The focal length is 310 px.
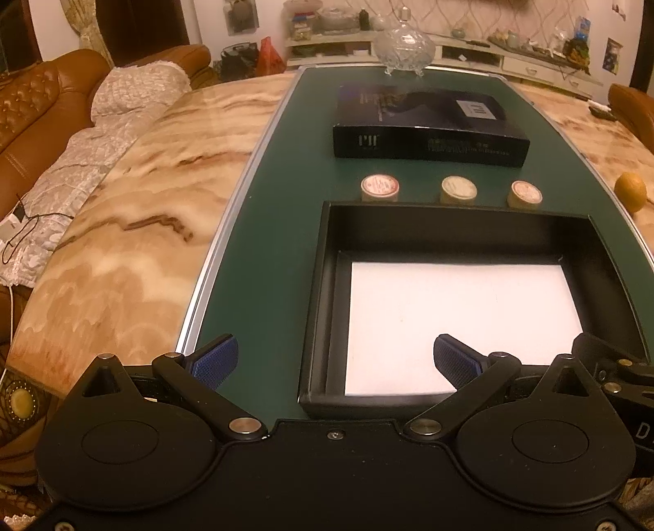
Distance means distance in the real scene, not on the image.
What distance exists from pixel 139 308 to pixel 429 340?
0.281m

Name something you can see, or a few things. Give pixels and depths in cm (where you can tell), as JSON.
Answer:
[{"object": "dark box", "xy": [430, 125], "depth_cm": 34.0}, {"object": "open black tray", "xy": [323, 294], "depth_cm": 20.4}, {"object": "glass lidded bowl", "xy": [405, 47]}, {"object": "green mat", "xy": [262, 254], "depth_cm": 29.2}]

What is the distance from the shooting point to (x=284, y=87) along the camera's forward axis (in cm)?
63.3

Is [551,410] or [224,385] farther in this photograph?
[224,385]

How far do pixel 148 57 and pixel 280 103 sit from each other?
130.7 cm

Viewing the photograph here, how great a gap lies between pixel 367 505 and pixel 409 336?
194 millimetres

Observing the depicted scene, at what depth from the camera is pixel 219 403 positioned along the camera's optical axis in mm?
69

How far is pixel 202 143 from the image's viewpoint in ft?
1.588

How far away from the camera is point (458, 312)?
0.764ft

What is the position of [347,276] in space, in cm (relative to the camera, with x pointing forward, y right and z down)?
(26.4, 1.8, 0.9)

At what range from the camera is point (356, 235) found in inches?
10.40

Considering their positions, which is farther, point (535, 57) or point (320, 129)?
point (535, 57)

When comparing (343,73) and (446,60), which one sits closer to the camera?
(343,73)

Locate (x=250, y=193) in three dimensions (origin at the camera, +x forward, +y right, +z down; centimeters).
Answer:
(35.5, -9.3, -8.7)

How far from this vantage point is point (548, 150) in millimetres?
386

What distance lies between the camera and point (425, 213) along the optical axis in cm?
23.8

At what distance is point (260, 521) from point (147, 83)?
1.477 m

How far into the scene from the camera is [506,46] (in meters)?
1.380
